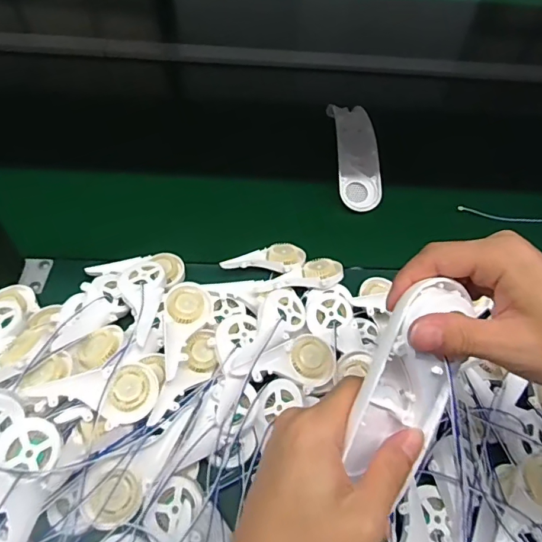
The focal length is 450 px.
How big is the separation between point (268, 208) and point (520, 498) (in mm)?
445

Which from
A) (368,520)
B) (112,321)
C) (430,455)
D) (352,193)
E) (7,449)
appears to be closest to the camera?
(368,520)

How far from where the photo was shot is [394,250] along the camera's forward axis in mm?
626

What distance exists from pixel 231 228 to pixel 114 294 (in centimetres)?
25.8

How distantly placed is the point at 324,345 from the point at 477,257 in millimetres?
206

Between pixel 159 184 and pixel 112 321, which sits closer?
pixel 112 321

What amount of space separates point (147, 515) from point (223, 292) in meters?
0.181

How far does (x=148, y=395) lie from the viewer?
0.386 meters

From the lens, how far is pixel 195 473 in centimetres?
38.9

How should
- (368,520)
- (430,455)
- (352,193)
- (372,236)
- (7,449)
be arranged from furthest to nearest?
(372,236)
(352,193)
(430,455)
(7,449)
(368,520)

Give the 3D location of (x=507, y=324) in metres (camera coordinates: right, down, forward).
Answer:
(0.122, 0.025, 0.236)

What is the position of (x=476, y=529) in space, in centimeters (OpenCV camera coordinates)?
(15.3, 18.4, 36.6)

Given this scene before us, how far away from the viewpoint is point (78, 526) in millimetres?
351

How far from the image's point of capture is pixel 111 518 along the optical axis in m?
0.355

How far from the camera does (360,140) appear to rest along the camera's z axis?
1.905 feet

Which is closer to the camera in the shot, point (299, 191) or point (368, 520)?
point (368, 520)

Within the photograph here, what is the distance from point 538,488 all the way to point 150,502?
0.292 meters

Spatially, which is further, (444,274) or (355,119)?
(355,119)

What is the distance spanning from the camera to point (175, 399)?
0.389m

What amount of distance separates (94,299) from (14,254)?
0.360ft

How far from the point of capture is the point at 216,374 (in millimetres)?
409

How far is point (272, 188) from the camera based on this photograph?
2.183ft

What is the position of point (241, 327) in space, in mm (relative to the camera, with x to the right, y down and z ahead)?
(-25, 46, 425)
